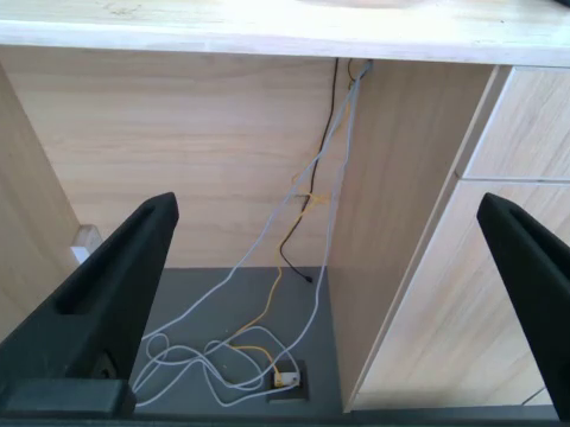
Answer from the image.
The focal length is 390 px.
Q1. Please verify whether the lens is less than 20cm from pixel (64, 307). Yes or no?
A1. yes

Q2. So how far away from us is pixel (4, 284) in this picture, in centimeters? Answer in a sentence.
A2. Pixel (4, 284) appears at a camera distance of 84.9cm.

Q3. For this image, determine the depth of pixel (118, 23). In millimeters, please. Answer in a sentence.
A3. The distance from the camera to pixel (118, 23) is 318mm.

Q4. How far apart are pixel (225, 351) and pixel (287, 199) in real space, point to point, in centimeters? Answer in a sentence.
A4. The distance separating pixel (225, 351) and pixel (287, 199) is roughly 45.7cm.

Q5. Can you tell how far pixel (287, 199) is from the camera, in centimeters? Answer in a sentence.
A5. From the lens, pixel (287, 199) is about 109.8cm away.

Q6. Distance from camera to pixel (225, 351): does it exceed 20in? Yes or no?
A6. yes

